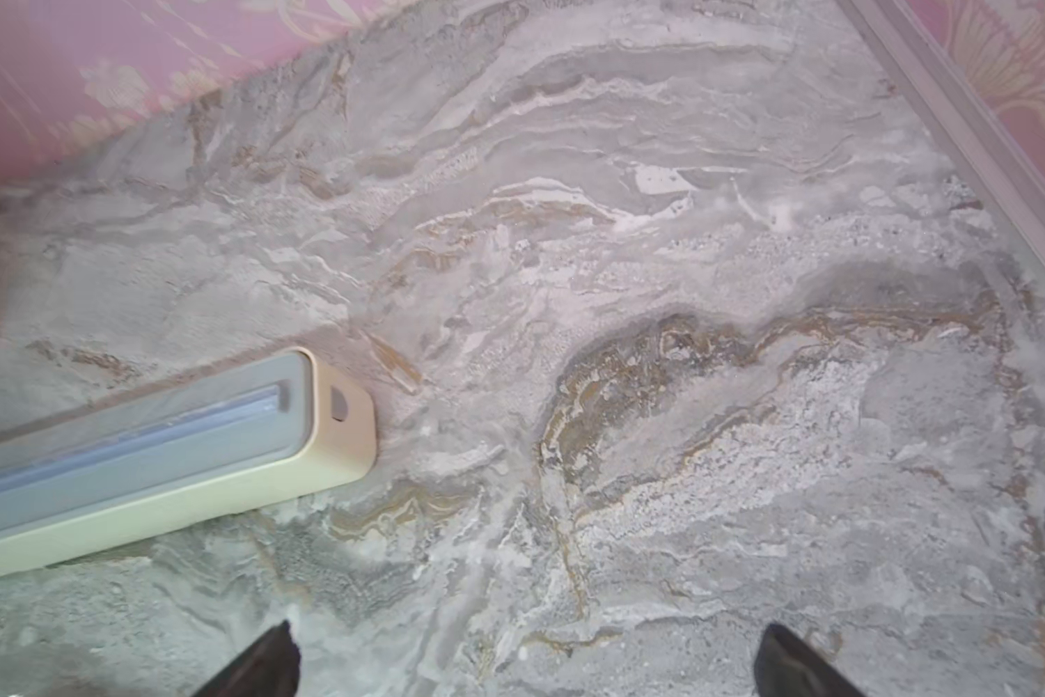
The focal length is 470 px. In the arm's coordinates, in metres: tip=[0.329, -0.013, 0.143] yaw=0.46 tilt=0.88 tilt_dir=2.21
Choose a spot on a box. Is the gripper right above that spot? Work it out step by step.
Box: at (103, 468)
Where the gripper would land: (584, 625)
Gap right in the picture ~ -0.225 m
Gap up in the picture ~ 0.064 m
Picture right, in the arm's axes = (cos(yaw), sin(yaw)) = (cos(0.46), sin(0.46)) = (0.896, 0.444)
Picture up, in the arm's axes = (-sin(yaw), cos(yaw)) = (-0.444, 0.896)
Move = gap right * picture right + gap up * picture up = -0.225 * (0.896, 0.444) + 0.064 * (-0.444, 0.896) = (-0.230, -0.043) m
Target = tip + move = (0.329, -0.013) + (-0.230, -0.043) = (0.099, -0.056) m
Length of the move = sqrt((-0.230)**2 + (-0.043)**2) = 0.234 m
Lined up (within 0.02 m)? 0.234 >= 0.02, so no
